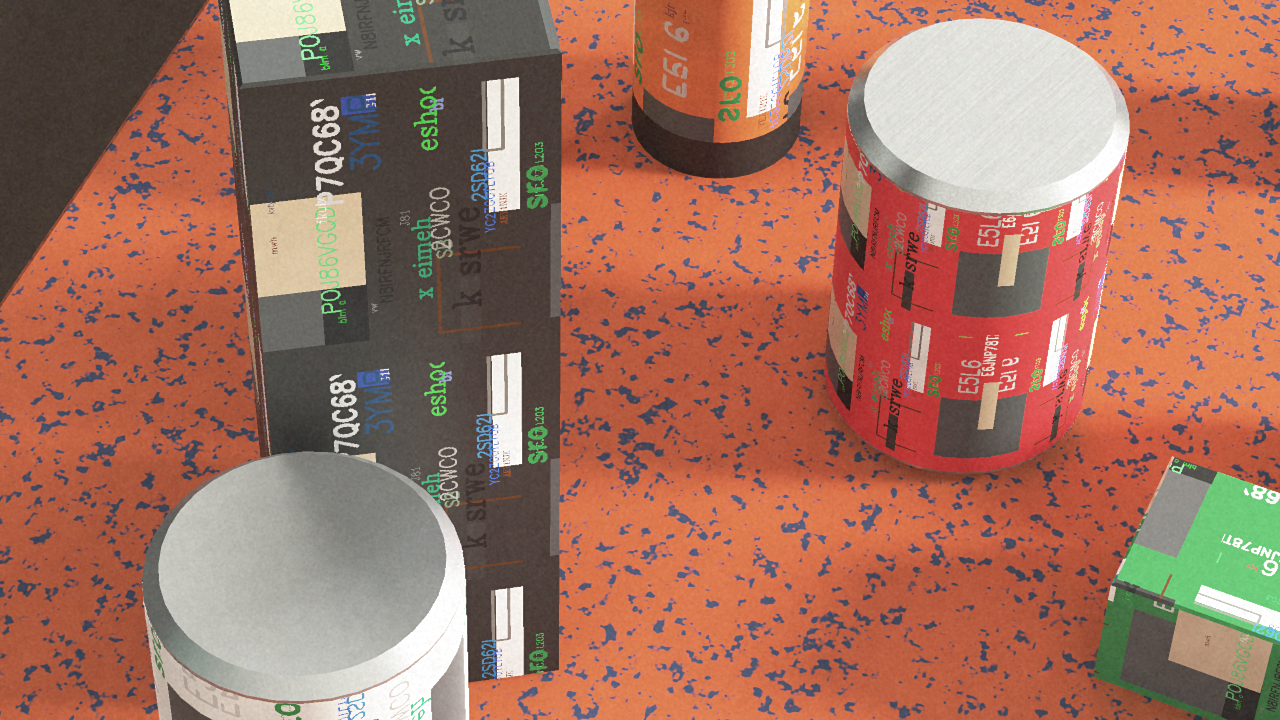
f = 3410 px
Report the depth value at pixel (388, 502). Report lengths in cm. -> approximately 79.6 centimetres
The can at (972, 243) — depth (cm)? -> approximately 87.9 centimetres
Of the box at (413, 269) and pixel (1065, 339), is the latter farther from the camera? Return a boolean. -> true
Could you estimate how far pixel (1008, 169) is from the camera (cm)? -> approximately 87.6 centimetres
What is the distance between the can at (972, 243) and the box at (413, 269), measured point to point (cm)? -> approximately 17.0 centimetres
